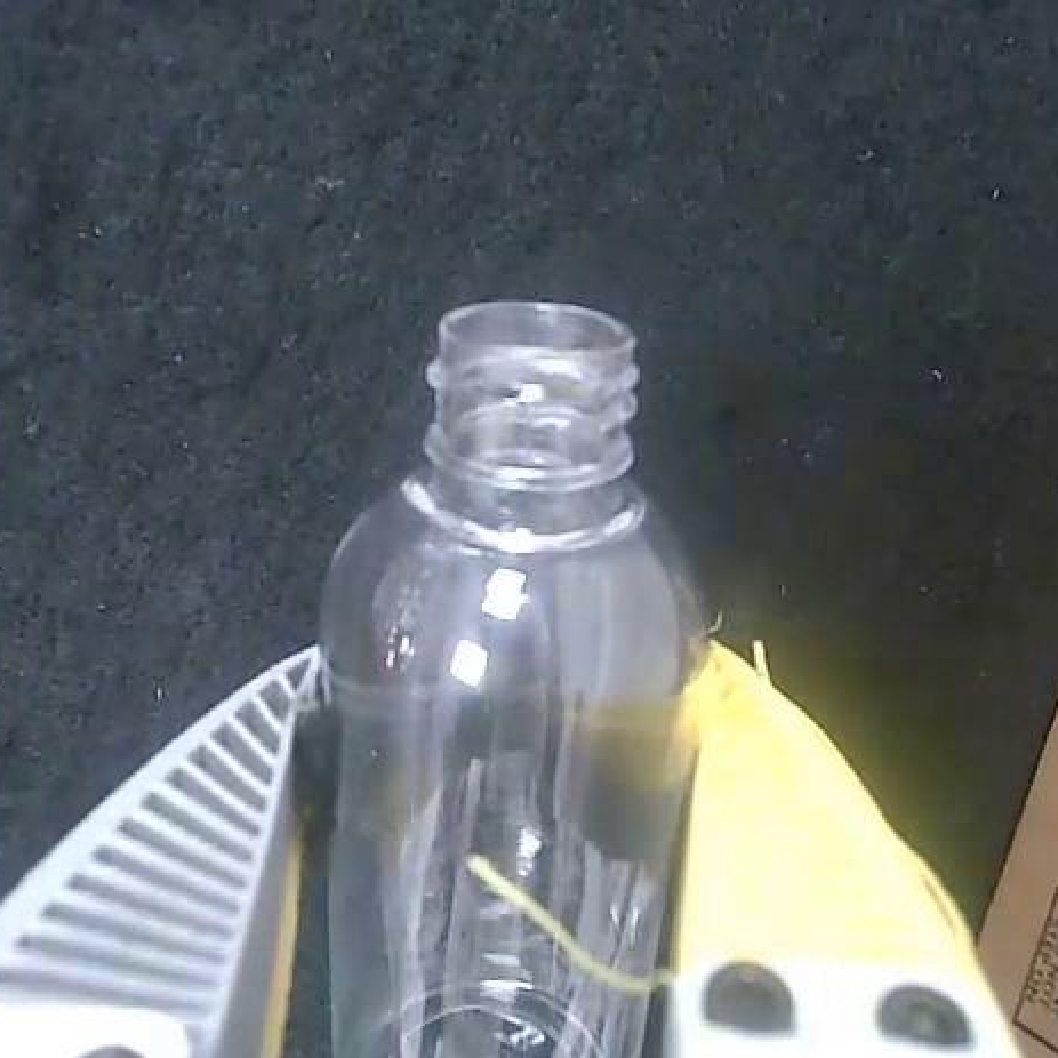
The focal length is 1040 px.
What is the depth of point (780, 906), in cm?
8.9
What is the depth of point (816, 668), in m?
0.175
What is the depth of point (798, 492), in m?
0.177
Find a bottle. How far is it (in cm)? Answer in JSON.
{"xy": [513, 627], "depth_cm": 10.2}
